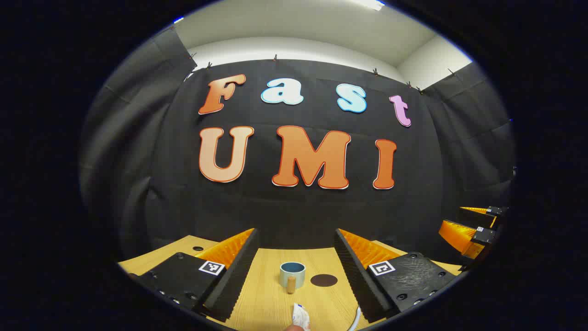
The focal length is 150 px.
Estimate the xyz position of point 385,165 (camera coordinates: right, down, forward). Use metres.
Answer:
(0.511, -0.019, 0.710)

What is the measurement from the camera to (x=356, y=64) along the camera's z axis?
30.92 inches

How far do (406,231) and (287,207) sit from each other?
2.749 feet

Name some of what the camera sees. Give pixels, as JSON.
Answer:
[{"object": "bench", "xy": [275, 308]}, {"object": "coaster", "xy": [324, 280]}, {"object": "toothpaste", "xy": [301, 316]}, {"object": "cup", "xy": [291, 271]}]

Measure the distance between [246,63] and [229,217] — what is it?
3.696 ft

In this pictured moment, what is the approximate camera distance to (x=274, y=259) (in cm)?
51.9

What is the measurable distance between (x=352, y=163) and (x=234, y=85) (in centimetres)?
87.2

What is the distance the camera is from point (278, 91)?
0.730m

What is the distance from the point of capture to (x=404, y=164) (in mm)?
716

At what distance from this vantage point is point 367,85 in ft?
2.472

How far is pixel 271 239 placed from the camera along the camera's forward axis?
2.211ft

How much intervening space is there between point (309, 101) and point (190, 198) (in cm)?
90.8

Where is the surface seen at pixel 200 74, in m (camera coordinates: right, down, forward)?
(-0.723, -0.826, 0.733)

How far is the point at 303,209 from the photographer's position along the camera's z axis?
694mm

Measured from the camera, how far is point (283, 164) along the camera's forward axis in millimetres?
699
